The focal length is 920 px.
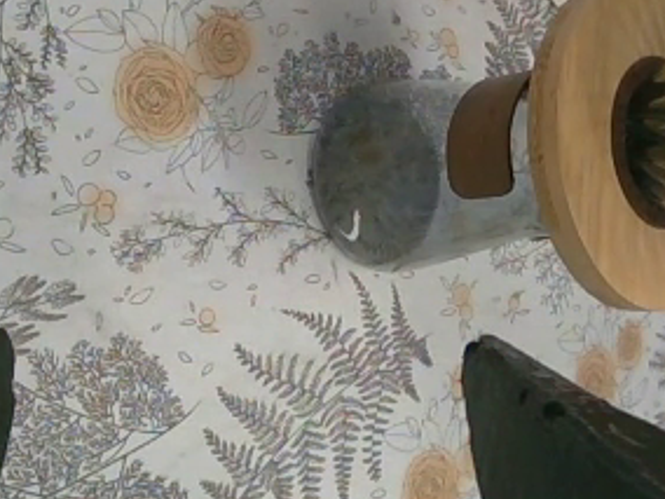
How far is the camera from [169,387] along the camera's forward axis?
14.30 inches

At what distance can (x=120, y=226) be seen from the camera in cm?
35.0

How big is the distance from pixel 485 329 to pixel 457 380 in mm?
34

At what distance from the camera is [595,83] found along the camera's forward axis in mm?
311

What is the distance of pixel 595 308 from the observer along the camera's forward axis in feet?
1.83

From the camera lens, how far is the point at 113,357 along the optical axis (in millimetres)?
347

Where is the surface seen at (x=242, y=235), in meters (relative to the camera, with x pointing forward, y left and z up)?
(0.389, 0.039, 0.006)

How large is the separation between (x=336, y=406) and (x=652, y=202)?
0.17 m

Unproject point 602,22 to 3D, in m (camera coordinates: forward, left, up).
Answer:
(0.315, -0.090, 0.076)

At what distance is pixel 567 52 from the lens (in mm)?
302

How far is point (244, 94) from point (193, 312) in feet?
0.32

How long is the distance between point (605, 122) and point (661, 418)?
34.6 cm

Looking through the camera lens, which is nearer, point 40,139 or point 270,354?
point 40,139

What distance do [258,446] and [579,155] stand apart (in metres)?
0.18

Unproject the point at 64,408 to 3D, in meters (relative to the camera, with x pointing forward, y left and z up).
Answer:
(0.333, 0.100, -0.059)

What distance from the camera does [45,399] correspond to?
0.33 meters

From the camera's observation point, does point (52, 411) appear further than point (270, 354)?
No

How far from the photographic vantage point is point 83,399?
33.8cm

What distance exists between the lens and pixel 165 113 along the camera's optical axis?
0.36m
